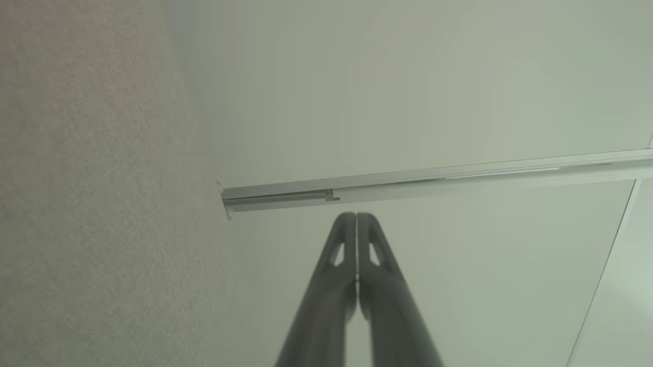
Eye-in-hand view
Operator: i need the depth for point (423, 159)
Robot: The distance from the camera to point (423, 159) is 66.1 centimetres.
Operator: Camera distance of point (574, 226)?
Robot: From the viewpoint of this photo, point (574, 226) is 70.8 centimetres away.
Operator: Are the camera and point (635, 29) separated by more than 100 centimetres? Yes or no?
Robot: no
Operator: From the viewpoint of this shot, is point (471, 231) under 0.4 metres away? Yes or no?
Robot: no
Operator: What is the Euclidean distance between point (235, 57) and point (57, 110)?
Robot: The segment joining point (235, 57) and point (57, 110) has a length of 44.6 centimetres.
